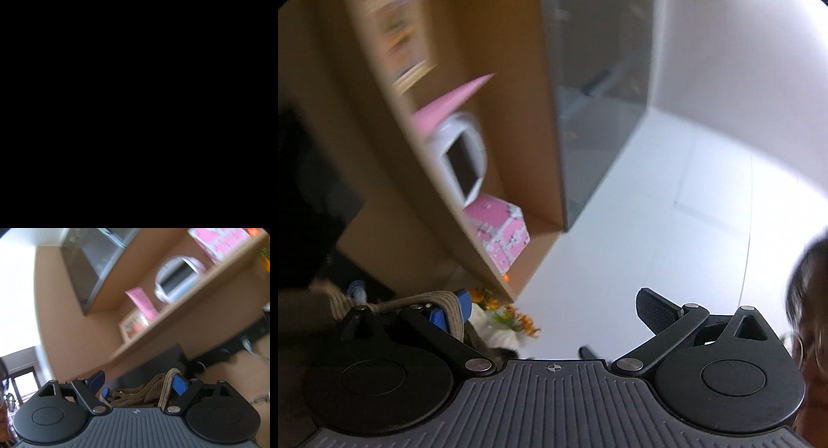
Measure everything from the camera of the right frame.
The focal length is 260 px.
How far is pixel (575, 290) from where the picture was taken? Use a full sentence. Looking through the camera, pixel (575, 290) is about 0.841 metres away.
How far is the dark screen located at (462, 162) from where the picture was taken? Use a full sentence. Looking through the camera, the dark screen located at (462, 162) is about 0.513 metres away.
How far is the pink patterned box located at (502, 235) from where the picture was taken? Use a full sentence. Looking through the camera, the pink patterned box located at (502, 235) is about 0.655 metres away.
How far is the pink sheet located at (450, 100) from where the picture was taken? Use a full sentence. Looking through the camera, the pink sheet located at (450, 100) is about 0.362 metres away.
How far is pixel (742, 226) from where the picture was taken? Use a full sentence. Looking through the camera, pixel (742, 226) is about 0.932 metres away.
How far is pixel (403, 289) from where the picture was taken? Use a full sentence. Looking through the camera, pixel (403, 289) is about 0.645 metres away.
